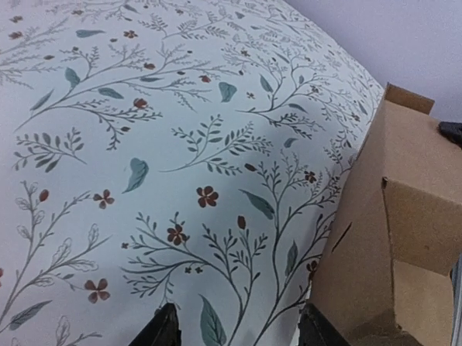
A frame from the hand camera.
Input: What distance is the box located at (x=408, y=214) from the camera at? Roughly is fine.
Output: 11 cm
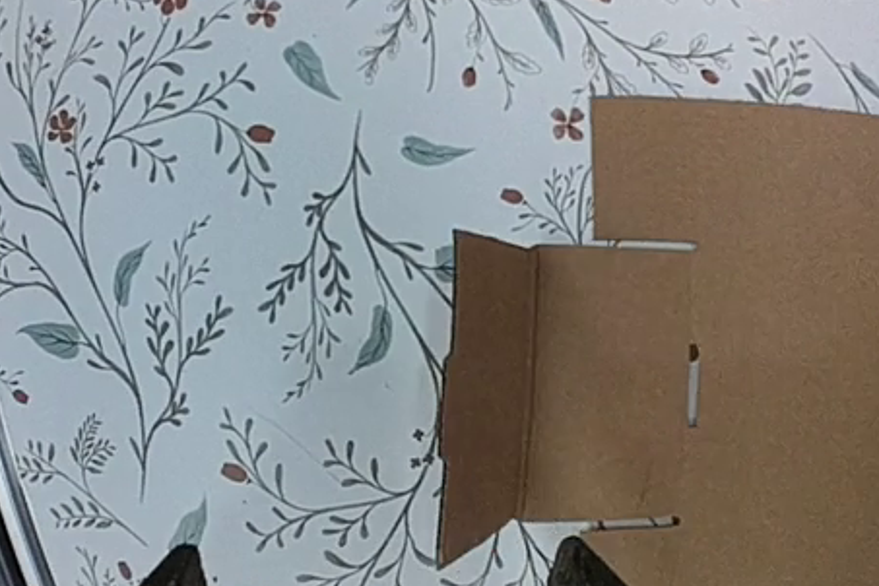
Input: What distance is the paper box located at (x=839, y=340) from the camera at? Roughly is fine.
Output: 21 cm
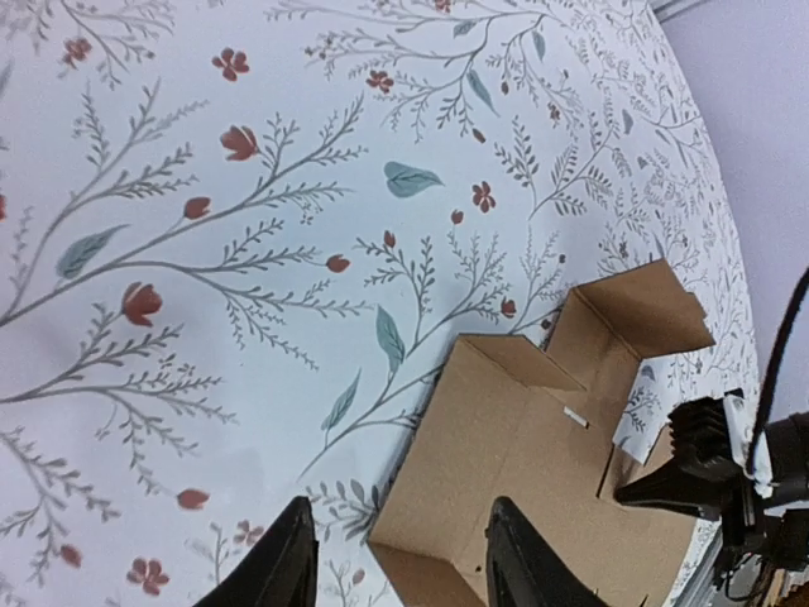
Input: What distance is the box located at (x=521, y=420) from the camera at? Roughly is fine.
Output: 22 cm
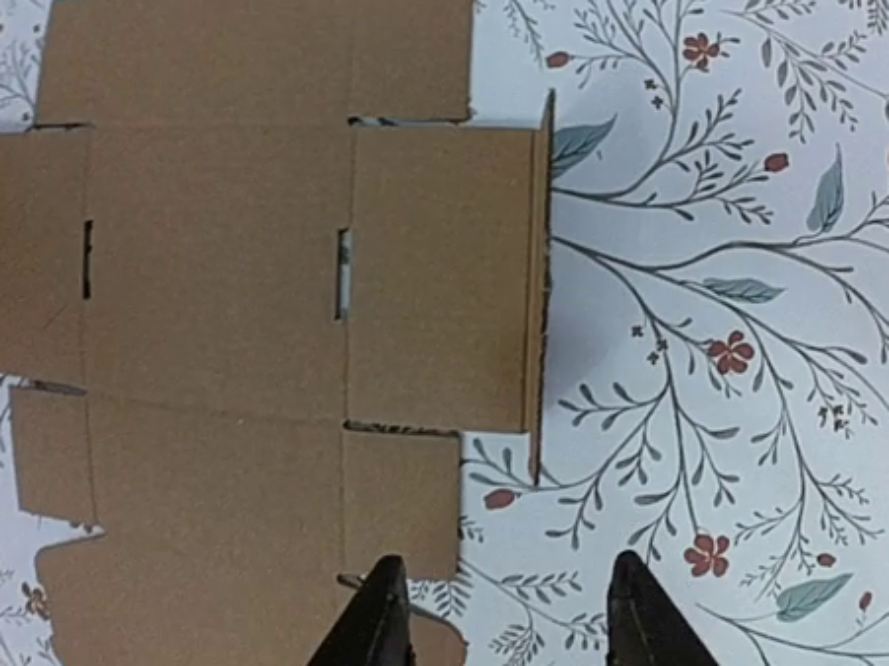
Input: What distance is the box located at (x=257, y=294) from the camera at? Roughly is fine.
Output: 23 cm
